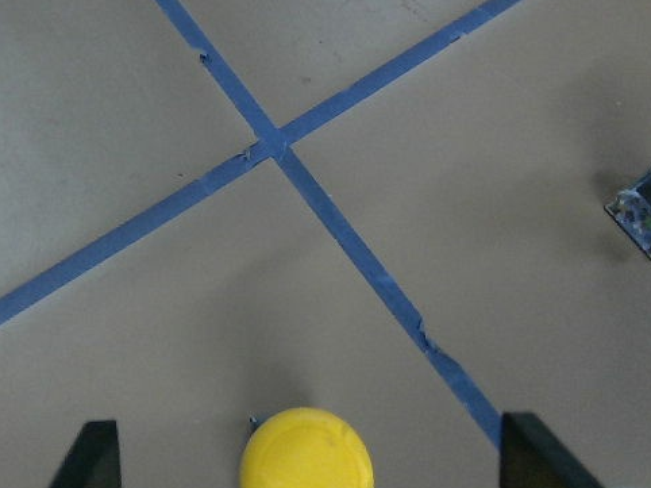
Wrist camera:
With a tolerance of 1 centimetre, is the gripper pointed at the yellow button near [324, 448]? no
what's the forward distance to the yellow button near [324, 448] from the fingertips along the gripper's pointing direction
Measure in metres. For the fingertips to be even with the yellow button near [324, 448], the arm must advance 0.060 metres.
